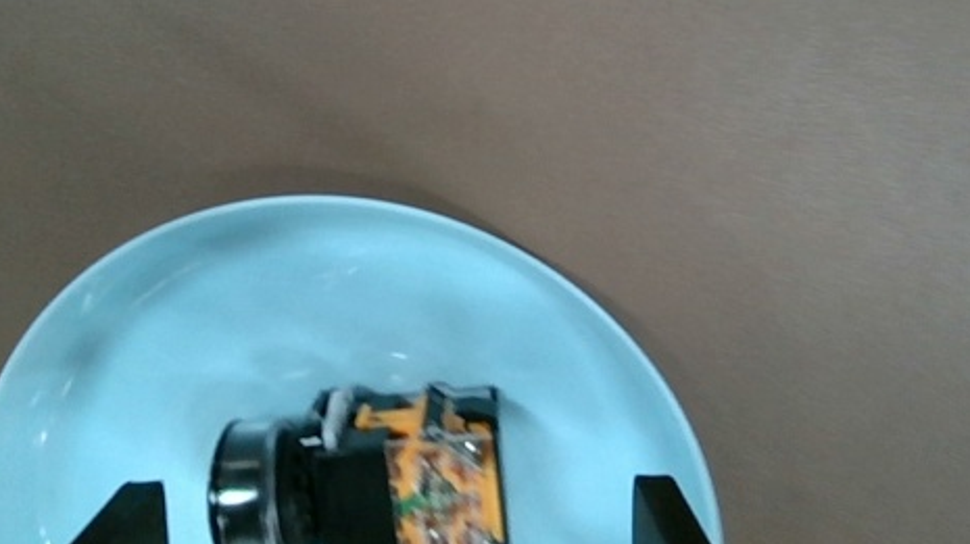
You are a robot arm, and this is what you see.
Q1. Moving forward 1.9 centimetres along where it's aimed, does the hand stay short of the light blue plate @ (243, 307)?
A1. Yep

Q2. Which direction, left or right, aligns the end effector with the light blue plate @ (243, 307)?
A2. Left

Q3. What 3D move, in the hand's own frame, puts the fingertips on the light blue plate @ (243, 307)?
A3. 4.3 centimetres to the left / 2.9 centimetres up / 4.1 centimetres forward

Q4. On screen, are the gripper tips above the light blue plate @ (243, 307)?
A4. Nope

